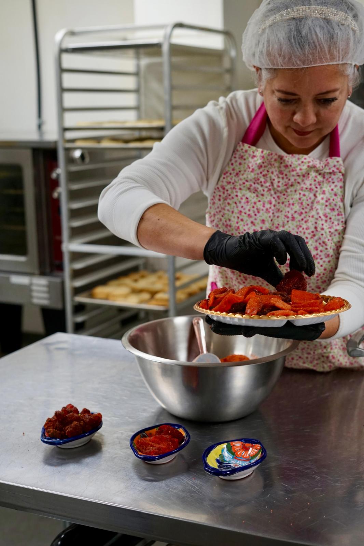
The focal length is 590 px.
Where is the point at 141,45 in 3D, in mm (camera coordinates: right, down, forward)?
(-185, -1041, 2672)

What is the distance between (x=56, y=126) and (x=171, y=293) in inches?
63.1

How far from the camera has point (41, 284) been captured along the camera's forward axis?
10.1ft

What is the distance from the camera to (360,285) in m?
1.42

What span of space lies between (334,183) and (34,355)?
957mm

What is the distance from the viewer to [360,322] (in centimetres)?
140

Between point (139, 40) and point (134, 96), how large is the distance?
660 mm

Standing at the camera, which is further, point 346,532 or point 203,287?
point 203,287

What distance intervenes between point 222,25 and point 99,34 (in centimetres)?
88

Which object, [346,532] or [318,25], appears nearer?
[346,532]

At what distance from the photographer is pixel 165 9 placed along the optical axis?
312 cm

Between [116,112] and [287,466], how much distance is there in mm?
2913

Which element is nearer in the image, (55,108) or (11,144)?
(11,144)

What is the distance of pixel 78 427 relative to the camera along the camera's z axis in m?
1.13

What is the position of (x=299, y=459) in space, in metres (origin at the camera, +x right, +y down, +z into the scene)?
(0.22, 0.36, 1.12)

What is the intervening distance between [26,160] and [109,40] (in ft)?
3.27

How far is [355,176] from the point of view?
1.51 meters

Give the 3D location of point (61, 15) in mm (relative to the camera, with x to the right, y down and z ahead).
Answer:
(-747, -1596, 3621)

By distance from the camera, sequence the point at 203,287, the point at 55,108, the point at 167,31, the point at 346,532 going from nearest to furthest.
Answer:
the point at 346,532, the point at 167,31, the point at 203,287, the point at 55,108

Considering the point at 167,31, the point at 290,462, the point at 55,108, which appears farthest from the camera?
the point at 55,108

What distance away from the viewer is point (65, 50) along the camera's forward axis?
2867 mm

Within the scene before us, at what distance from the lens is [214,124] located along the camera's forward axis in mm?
1580

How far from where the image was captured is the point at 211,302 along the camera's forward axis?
116cm
